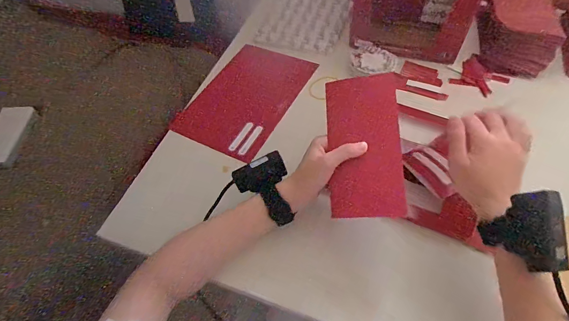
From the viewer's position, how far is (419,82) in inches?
22.74

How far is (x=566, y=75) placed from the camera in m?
0.58

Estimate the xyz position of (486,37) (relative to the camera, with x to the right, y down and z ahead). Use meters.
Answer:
(0.392, -0.238, 0.624)

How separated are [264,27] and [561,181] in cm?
59.5

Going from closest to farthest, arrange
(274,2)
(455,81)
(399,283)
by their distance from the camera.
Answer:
(399,283) → (455,81) → (274,2)

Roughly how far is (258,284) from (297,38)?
488mm

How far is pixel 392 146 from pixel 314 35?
38.9cm

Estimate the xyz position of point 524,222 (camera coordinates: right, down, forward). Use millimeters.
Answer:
(222, 57, 297)

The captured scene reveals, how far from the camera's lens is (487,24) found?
0.62 metres

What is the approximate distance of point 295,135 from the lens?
1.795 ft

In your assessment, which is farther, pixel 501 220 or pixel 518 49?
pixel 518 49

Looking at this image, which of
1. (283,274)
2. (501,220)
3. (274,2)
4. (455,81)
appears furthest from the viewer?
(274,2)

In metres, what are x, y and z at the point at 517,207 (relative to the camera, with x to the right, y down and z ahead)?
(0.219, 0.044, 0.302)

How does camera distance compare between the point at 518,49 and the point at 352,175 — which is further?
the point at 518,49

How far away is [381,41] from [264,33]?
0.24m

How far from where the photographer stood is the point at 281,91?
1.968ft

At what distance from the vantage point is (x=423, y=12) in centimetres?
59.5

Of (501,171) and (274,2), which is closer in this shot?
(501,171)

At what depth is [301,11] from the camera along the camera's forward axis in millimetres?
729

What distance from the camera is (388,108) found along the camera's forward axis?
385 mm

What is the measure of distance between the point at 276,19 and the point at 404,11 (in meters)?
0.27

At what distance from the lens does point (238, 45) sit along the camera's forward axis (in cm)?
66.5

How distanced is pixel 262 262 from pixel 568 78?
623 mm
